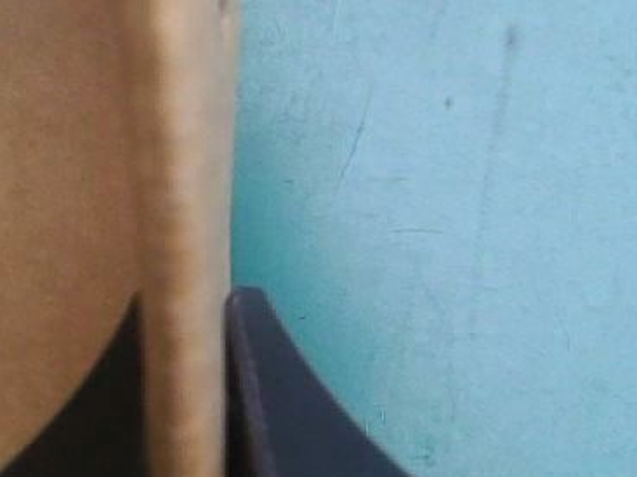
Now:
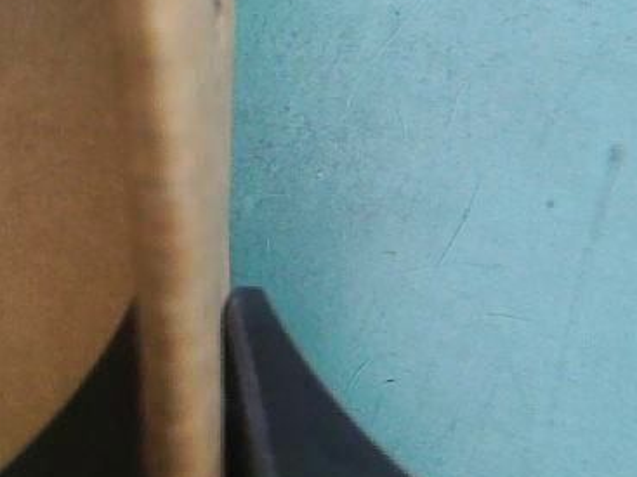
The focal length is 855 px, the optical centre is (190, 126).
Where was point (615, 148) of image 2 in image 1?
[511, 30]
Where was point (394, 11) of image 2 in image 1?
out of view
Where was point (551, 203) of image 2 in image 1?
[449, 101]
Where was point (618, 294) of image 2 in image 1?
[528, 189]
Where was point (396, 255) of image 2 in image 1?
[293, 184]
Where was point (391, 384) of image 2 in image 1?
[303, 322]
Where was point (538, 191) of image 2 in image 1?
[435, 90]
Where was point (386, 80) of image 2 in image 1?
out of view
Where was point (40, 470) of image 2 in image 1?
on the gripper
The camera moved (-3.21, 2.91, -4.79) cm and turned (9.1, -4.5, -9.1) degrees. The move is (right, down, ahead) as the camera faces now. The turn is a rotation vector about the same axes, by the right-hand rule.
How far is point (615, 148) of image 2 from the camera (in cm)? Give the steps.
In image 1: (511, 30)
Lens distortion: small
Corrected for the turn = (511, 30) rotated by (-9.1, 4.5, 9.1) degrees = (591, 224)
Disparity in y = 224 − 148 = 76 px
Pixels from centre = 224 − 126 = 98 px
Depth = (focal length × move down − pixels from centre × move ahead) ÷ disparity = (855 × 2.91 − 98 × (-4.79)) ÷ 76 = (2488.05 − (-469.42)) ÷ 76 = 2957.47 ÷ 76 = 38.9 cm
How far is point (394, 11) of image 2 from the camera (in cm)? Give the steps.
In image 1: out of view, so can't triangulate
Estimated depth ≈ 43.0 cm
